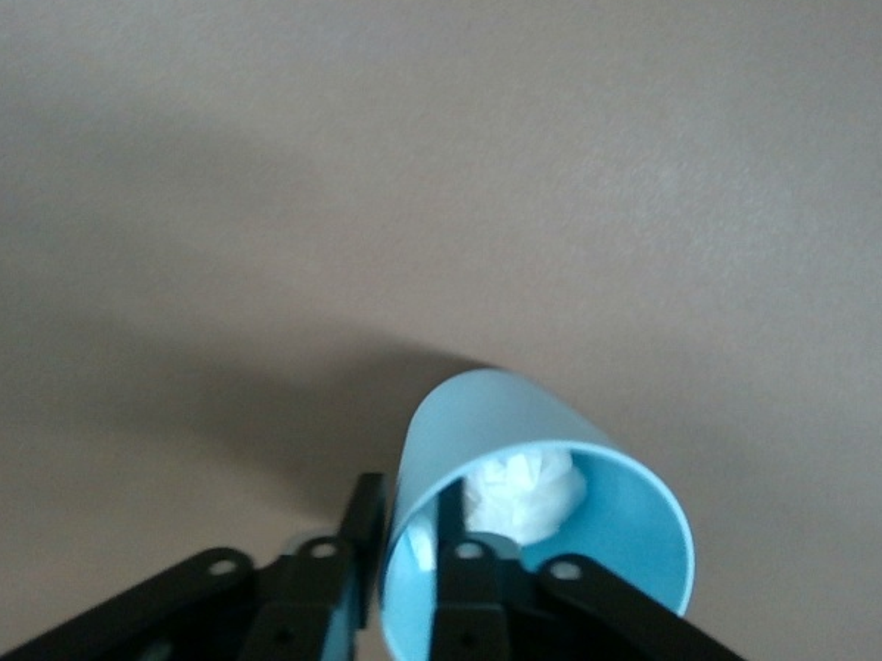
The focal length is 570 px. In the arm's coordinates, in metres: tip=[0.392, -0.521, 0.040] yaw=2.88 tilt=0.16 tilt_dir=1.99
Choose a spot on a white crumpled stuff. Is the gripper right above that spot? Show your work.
White crumpled stuff: pixel (523, 488)
Spot straight below the gripper: (410, 529)
Gap right in the picture ~ 0.037 m
Gap up in the picture ~ 0.002 m
Picture right, in the arm's axes = (cos(yaw), sin(yaw)) = (cos(2.88), sin(2.88)) = (-0.966, 0.259)
Picture up, in the arm's axes = (-sin(yaw), cos(yaw)) = (-0.259, -0.966)
Move = gap right * picture right + gap up * picture up = 0.037 * (-0.966, 0.259) + 0.002 * (-0.259, -0.966) = (-0.036, 0.008) m
Target = tip + move = (0.392, -0.521) + (-0.036, 0.008) = (0.356, -0.513) m
Length of the move = sqrt((-0.036)**2 + 0.008**2) = 0.037 m
Lined up (within 0.02 m)? 0.037 >= 0.02, so no
